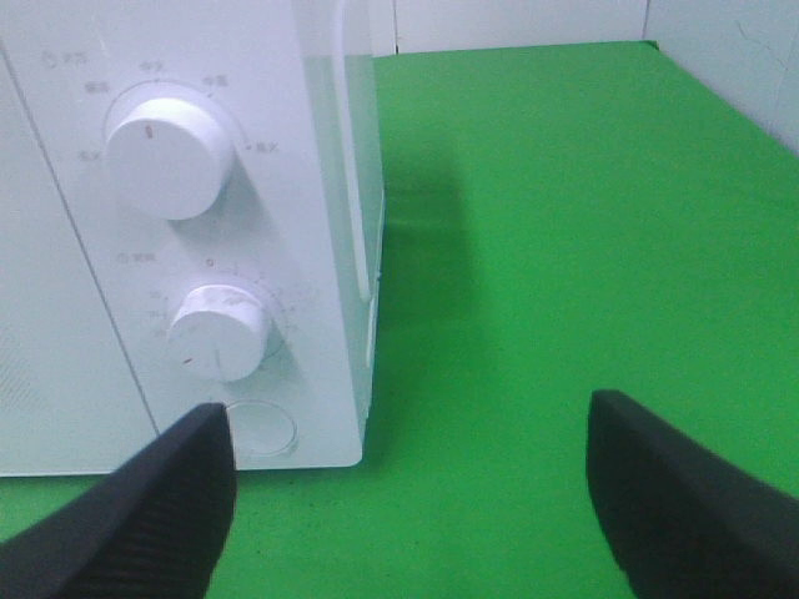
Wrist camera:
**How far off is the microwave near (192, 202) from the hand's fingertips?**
125 millimeters away.

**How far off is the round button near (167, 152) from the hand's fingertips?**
128 millimeters away.

